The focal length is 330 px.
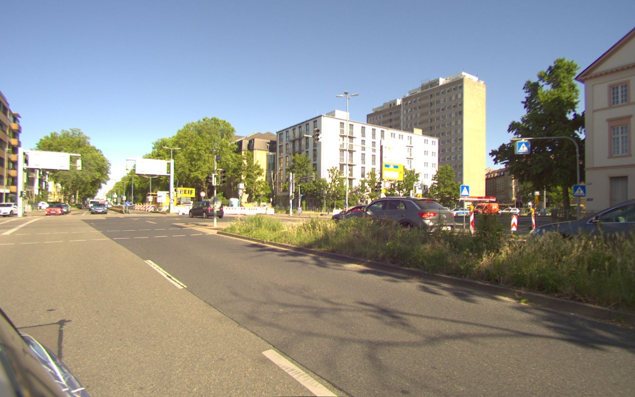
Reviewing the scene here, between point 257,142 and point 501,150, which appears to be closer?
point 501,150

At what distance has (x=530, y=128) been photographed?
33.1 m

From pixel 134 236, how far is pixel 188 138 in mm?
65860

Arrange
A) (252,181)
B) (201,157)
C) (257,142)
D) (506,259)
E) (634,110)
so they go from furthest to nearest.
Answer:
(257,142) > (201,157) > (252,181) > (634,110) > (506,259)

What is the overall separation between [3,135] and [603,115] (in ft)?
259

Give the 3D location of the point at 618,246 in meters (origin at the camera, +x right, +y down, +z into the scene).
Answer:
(5.83, 0.92, 6.29)

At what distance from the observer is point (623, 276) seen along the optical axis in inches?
180

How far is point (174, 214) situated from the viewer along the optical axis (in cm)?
4441

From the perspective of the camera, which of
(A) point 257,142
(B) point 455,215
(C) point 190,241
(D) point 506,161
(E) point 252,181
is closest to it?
(B) point 455,215

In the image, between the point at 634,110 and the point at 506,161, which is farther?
the point at 506,161

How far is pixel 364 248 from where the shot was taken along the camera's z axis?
25.8 ft

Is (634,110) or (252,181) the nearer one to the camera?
(634,110)

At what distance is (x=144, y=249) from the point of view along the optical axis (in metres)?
10.3

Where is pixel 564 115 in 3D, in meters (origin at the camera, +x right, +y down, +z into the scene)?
(24.61, -7.78, 32.29)

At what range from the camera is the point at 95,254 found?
31.3ft

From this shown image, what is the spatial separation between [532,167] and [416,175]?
157 feet

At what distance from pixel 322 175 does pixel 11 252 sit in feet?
180

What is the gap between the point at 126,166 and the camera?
135 feet

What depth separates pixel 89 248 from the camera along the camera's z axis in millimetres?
10667

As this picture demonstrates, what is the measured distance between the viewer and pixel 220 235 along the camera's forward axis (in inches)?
558

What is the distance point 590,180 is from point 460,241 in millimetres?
29804

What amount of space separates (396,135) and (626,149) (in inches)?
1970

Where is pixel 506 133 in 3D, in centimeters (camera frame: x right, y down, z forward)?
(2191, -706, 3736)
